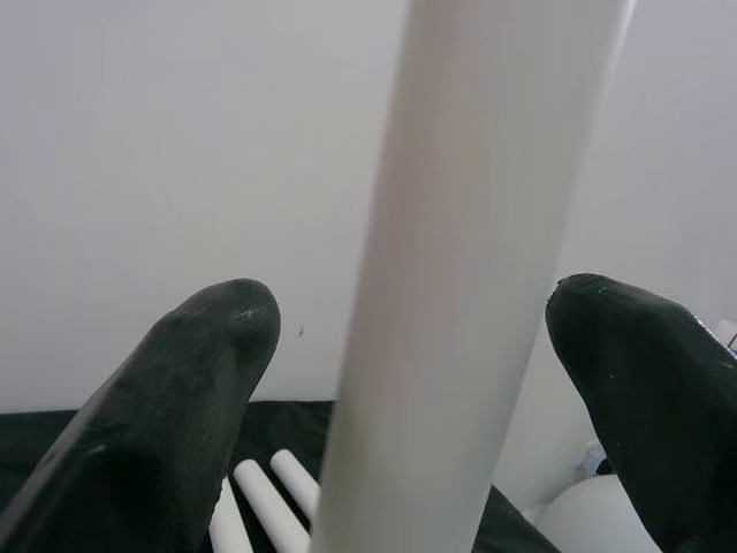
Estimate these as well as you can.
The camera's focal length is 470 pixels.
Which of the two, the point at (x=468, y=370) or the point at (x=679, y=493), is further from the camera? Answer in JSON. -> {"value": "point at (x=468, y=370)"}
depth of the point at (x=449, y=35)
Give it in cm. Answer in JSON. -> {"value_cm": 7.6}
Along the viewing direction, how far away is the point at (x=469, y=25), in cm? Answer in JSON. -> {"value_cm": 7.4}
